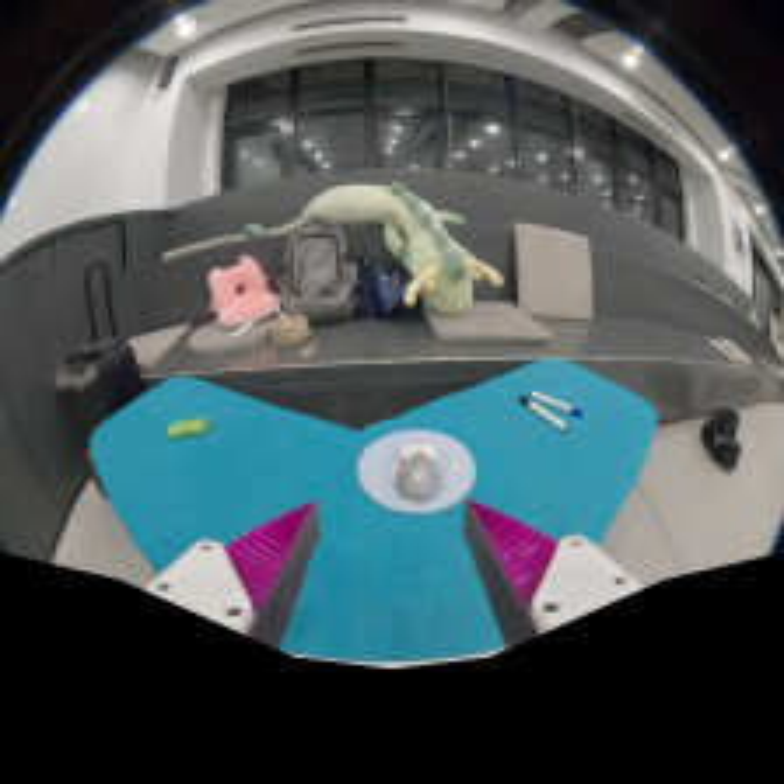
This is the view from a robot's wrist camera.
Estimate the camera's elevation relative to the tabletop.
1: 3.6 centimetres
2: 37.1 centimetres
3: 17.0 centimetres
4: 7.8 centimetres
2
